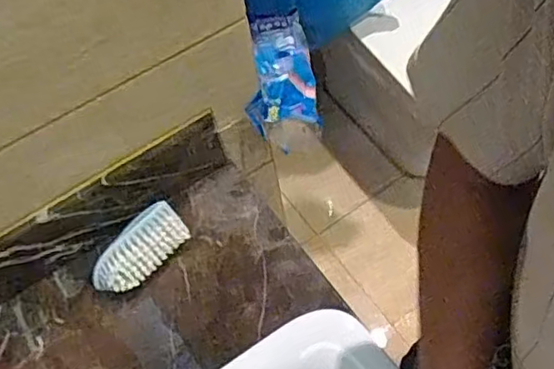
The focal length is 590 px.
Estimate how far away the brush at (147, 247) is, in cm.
74.1
